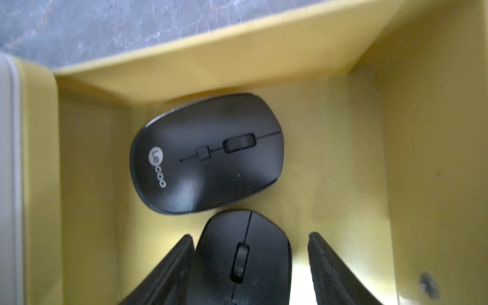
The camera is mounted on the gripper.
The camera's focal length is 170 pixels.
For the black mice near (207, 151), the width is 6 cm.
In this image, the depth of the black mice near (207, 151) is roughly 10 cm.
